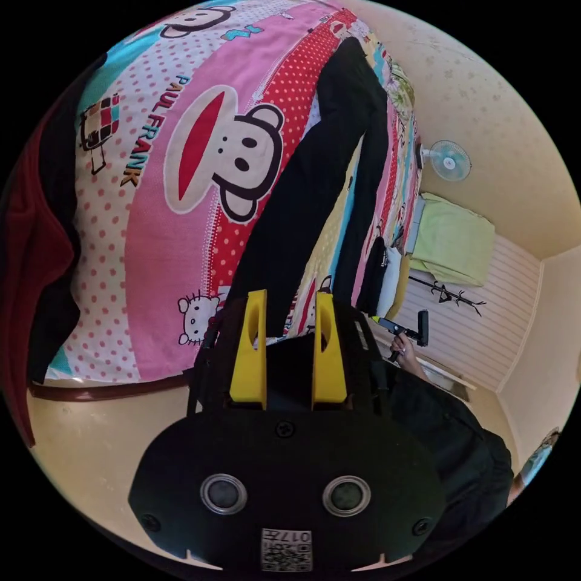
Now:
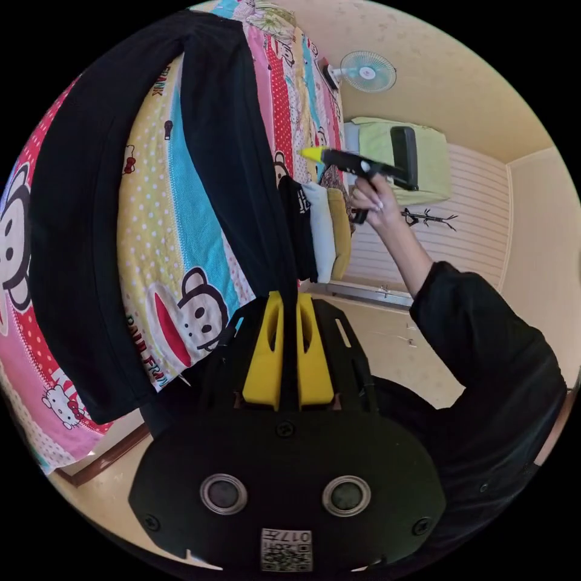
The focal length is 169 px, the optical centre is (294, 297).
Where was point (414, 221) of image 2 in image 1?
[447, 298]
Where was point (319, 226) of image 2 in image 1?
[390, 279]
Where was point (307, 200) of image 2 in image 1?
[388, 258]
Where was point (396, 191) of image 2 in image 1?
[440, 268]
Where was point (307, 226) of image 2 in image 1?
[381, 276]
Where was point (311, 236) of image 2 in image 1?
[382, 284]
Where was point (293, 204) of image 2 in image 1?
[379, 259]
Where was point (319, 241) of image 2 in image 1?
[385, 289]
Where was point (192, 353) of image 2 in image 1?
[303, 328]
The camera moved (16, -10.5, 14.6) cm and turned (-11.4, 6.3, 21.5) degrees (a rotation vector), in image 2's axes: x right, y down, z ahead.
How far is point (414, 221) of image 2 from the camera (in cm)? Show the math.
Match in image 1: (447, 298)
Lens distortion: too large to triangulate
Depth by eye ≈ 146.8 cm
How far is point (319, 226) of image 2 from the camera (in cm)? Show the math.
Match in image 1: (390, 279)
Lens distortion: too large to triangulate
Depth by eye ≈ 42.9 cm
